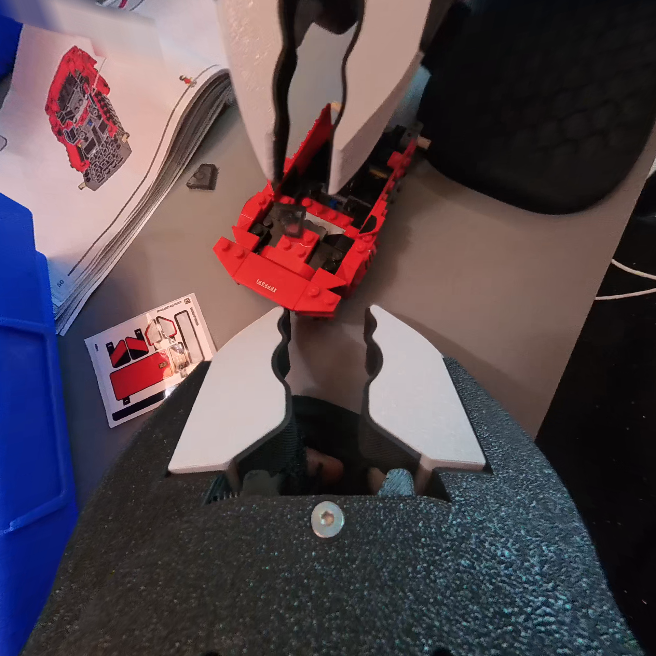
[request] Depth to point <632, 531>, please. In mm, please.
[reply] 141 mm
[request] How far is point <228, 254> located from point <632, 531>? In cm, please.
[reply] 24.6 cm
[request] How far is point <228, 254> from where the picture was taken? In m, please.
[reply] 0.129 m
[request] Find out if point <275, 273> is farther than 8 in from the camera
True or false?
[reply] false
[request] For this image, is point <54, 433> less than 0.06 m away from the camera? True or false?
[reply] false
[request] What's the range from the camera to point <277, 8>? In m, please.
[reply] 0.090 m
